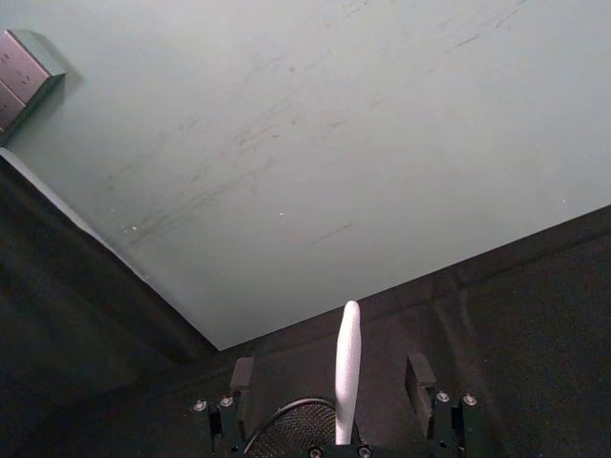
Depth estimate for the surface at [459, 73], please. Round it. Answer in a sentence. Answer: Looking through the camera, the surface at [459, 73] is about 58 cm away.
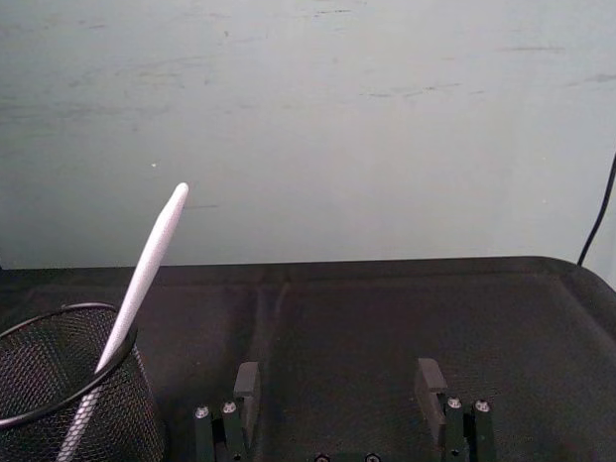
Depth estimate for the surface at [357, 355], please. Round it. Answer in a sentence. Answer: Looking through the camera, the surface at [357, 355] is about 33 cm away.
